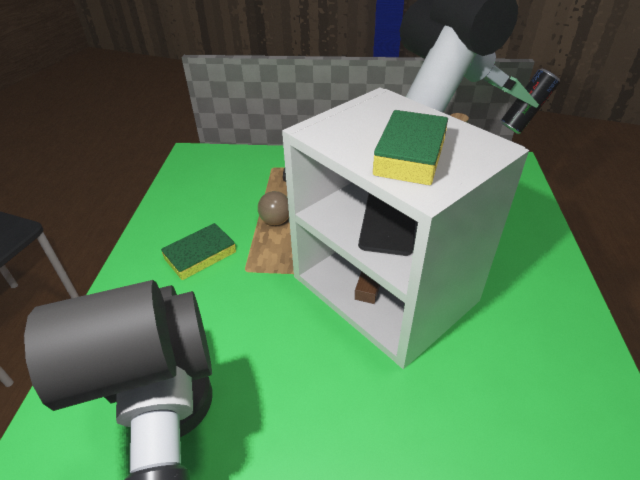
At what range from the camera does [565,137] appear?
296.2 cm

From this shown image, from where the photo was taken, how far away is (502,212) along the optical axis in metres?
0.629

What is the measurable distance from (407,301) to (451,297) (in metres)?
0.105

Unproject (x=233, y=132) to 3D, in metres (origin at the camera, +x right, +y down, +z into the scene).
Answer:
(-0.251, -0.312, 1.352)

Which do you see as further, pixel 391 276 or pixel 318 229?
pixel 318 229

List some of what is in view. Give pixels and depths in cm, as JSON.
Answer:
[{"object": "block", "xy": [366, 289], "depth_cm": 74.4}]

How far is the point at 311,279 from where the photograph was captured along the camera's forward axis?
0.796 meters

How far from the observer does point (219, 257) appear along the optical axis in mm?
848

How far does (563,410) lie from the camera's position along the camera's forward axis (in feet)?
2.068

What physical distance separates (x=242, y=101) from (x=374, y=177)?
849 millimetres

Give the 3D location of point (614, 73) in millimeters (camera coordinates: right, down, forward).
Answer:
(1852, -1047, 2925)

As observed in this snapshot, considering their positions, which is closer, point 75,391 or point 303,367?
point 75,391

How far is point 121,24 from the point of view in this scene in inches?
158.21

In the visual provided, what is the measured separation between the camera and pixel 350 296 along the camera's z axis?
0.766m

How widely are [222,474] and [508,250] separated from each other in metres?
0.613

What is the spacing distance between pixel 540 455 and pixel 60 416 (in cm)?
63.6

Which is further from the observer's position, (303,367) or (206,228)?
(206,228)

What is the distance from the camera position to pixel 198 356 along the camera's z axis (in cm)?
43.7
